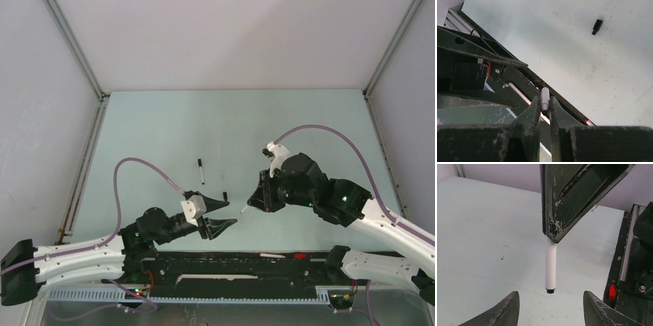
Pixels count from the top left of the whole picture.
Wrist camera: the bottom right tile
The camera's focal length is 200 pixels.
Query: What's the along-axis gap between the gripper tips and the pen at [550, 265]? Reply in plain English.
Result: Along the tool axis, the pen at [550, 265] sits beyond the tool tip by 0.03 metres.
